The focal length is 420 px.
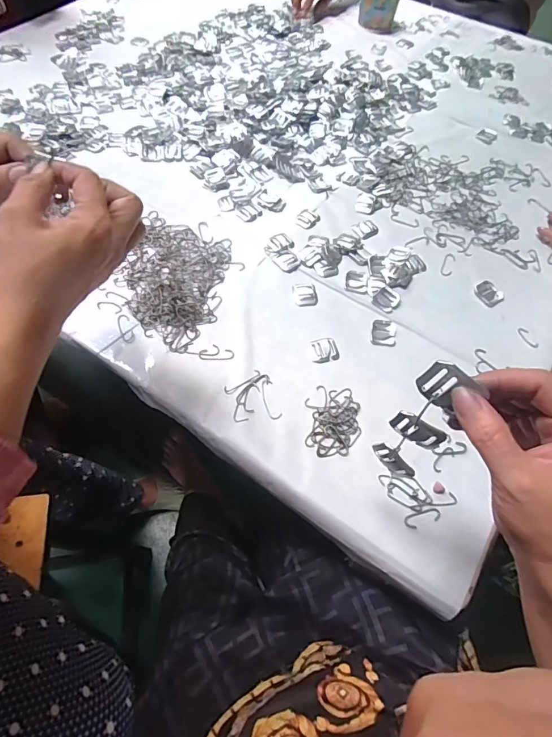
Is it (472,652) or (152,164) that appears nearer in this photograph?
(472,652)

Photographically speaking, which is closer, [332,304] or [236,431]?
[236,431]

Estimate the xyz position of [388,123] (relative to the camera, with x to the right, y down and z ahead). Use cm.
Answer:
(21.0, -45.7, 77.6)

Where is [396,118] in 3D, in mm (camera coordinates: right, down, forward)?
(227, -471, 785)

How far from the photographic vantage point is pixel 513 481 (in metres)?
0.222

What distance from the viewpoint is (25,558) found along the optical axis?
54.0 cm

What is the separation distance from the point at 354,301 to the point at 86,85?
0.707m

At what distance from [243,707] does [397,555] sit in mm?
185

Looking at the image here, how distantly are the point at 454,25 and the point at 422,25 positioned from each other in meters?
0.083

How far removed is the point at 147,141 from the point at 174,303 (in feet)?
1.218

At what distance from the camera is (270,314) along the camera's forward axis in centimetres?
54.3

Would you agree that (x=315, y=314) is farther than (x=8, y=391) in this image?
Yes

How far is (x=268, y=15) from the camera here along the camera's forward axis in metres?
0.952

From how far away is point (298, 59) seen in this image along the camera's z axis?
84.2 cm

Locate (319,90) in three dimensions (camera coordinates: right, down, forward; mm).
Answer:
(79, -512, 764)

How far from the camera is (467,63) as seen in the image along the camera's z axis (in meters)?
0.897

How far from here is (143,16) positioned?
96.2 cm

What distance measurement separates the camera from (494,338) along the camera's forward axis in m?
0.547

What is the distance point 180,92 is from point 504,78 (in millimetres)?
680

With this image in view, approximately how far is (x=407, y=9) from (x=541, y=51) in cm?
34.0

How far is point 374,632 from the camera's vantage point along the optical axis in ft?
1.458

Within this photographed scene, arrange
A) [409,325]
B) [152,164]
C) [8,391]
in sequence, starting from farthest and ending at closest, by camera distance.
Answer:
[152,164], [409,325], [8,391]

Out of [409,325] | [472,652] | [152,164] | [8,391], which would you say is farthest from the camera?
[152,164]
